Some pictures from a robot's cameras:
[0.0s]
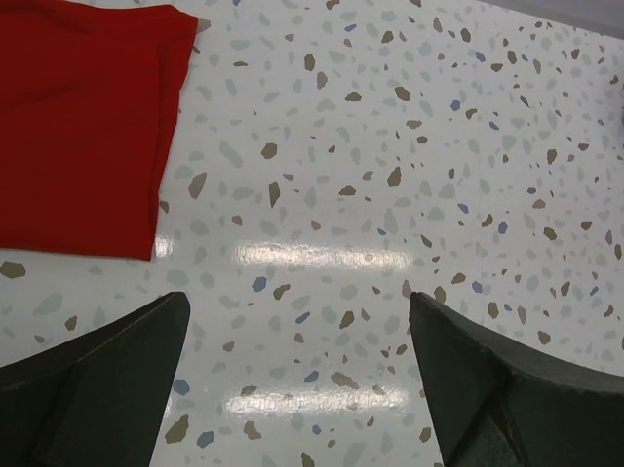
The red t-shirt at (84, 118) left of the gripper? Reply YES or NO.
YES

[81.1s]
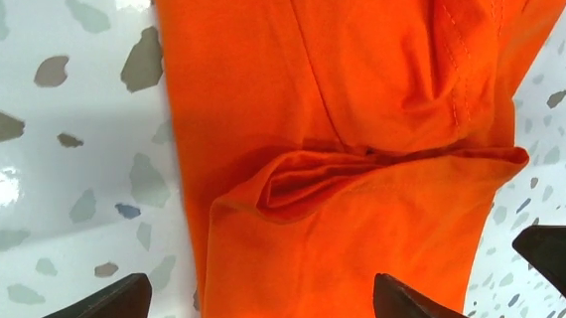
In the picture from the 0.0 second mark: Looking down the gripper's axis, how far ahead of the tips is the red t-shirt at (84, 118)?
20.7 centimeters

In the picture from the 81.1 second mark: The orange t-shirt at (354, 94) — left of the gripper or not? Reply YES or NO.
NO

